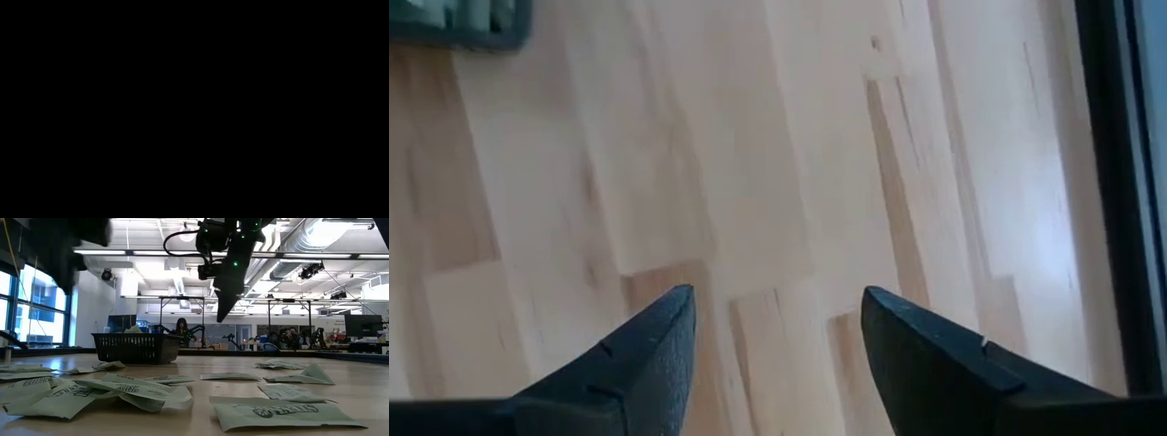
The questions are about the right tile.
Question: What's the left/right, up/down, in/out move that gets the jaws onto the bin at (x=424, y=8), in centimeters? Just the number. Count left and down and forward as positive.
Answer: (11.1, -7.1, 6.1)

